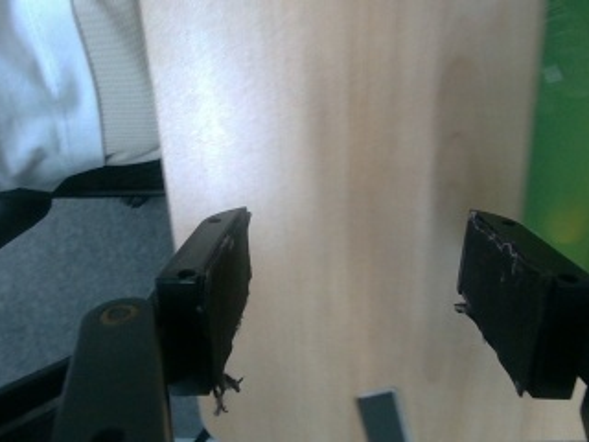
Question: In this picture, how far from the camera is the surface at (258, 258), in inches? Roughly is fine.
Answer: It's about 7 inches away.

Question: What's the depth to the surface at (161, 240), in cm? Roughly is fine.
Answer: Close to 83 centimeters.

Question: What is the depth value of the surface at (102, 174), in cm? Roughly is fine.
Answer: 32 centimeters or so.

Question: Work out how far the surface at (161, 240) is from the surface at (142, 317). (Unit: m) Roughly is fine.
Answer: Around 0.81 meters.

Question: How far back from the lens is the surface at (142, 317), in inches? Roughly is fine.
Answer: The depth is 3 inches.

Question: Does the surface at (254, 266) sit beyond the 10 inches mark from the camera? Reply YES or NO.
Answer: NO

